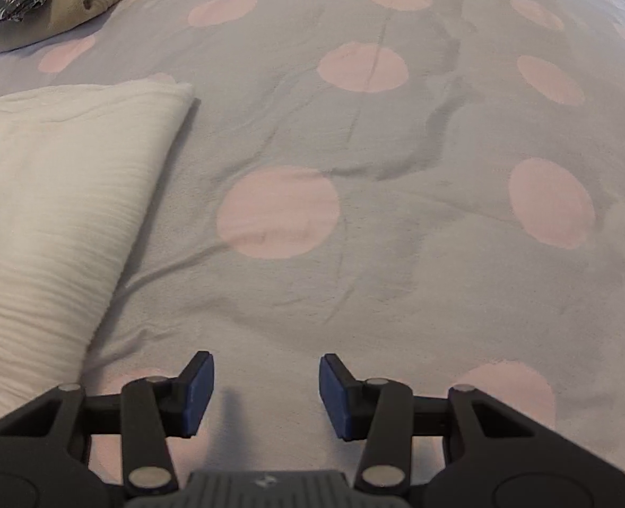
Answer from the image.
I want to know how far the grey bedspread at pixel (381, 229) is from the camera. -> approx. 22.9 centimeters
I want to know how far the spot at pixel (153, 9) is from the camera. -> approx. 37.1 centimeters
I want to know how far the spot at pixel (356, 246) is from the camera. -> approx. 22.4 centimeters
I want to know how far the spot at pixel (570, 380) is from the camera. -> approx. 18.6 centimeters
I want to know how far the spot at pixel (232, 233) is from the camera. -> approx. 23.0 centimeters
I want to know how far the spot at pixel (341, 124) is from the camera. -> approx. 26.7 centimeters
